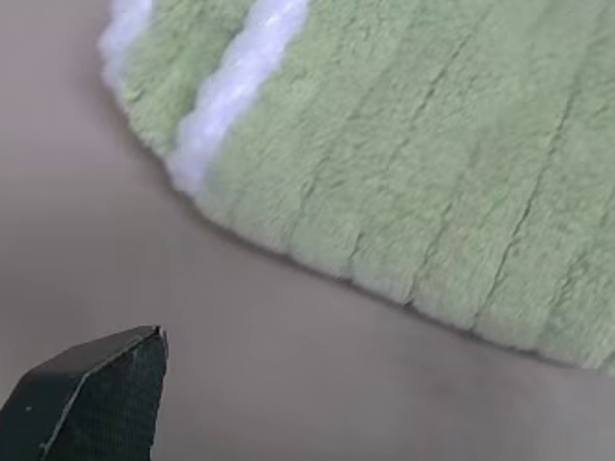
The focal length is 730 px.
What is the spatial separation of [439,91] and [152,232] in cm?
6.8

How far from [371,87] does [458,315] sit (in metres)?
0.048

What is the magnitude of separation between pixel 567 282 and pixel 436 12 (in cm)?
6.2

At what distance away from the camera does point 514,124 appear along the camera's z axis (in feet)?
0.472

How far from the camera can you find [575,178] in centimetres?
13.9

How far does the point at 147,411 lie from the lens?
9.6 cm

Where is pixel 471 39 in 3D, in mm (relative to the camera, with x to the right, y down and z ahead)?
(34, -39, 151)

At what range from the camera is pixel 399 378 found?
0.145m

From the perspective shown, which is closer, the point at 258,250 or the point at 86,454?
the point at 86,454

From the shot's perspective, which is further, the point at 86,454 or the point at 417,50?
the point at 417,50

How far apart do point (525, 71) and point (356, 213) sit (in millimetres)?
47

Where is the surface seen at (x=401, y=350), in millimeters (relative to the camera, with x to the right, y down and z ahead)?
(19, 25, 150)

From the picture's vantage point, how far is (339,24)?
14.9cm

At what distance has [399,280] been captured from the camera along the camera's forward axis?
139 mm

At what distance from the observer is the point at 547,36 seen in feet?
0.509

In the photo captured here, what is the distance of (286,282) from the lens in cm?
15.7

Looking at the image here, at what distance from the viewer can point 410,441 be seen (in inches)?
5.39

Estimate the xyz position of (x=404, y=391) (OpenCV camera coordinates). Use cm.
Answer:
(1.9, 3.2, 14.4)

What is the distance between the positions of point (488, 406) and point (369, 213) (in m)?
0.046

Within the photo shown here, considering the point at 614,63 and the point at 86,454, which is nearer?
the point at 86,454

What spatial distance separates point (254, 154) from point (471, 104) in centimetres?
4.4
